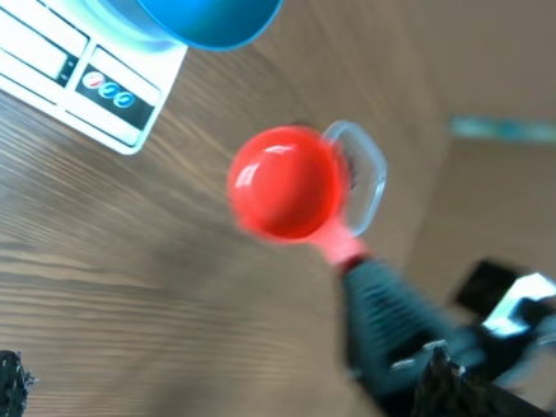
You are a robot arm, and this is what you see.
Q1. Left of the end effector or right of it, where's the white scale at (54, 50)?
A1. Left.

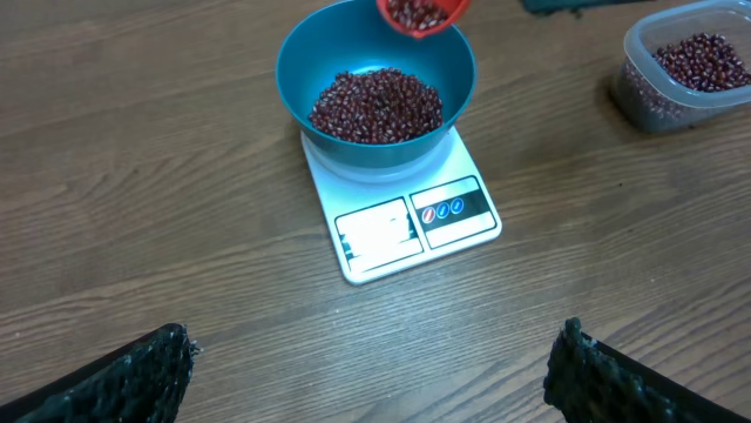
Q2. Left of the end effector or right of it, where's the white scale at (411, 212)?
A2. Right.

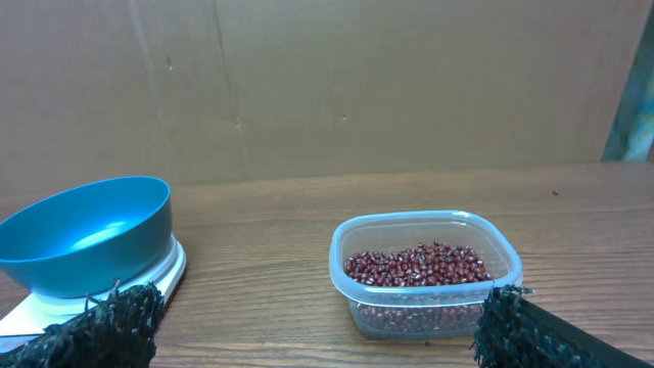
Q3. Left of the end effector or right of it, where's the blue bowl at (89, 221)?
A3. Left.

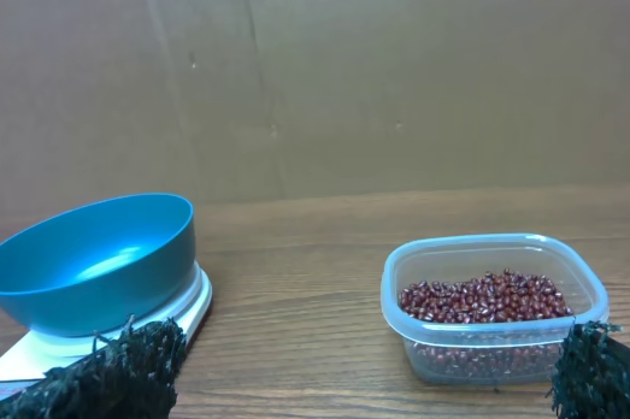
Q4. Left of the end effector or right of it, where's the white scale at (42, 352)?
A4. Left.

